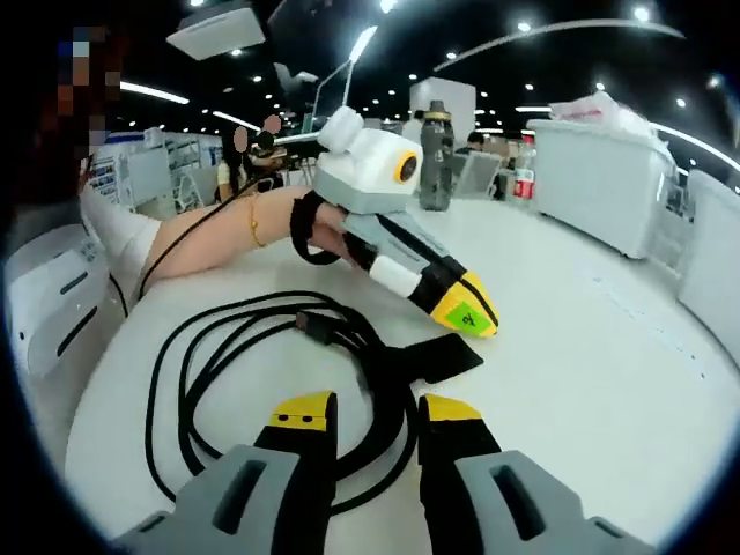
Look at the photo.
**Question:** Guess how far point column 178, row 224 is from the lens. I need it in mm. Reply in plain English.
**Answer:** In camera coordinates, point column 178, row 224 has a depth of 218mm.

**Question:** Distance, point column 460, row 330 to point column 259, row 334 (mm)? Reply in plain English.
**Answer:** Between point column 460, row 330 and point column 259, row 334, the distance is 145mm.

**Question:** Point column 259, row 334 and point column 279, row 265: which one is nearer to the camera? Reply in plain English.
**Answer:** Between point column 259, row 334 and point column 279, row 265, the one that comes first in depth is point column 259, row 334.

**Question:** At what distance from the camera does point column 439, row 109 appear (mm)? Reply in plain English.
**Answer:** The camera sees point column 439, row 109 at a depth of 416mm.

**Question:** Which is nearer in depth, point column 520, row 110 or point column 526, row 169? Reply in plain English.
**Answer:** Out of point column 520, row 110 and point column 526, row 169, closest to the camera is point column 526, row 169.

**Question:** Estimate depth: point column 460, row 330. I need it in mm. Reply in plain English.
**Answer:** Seen from the camera, point column 460, row 330 lies at a depth of 163mm.

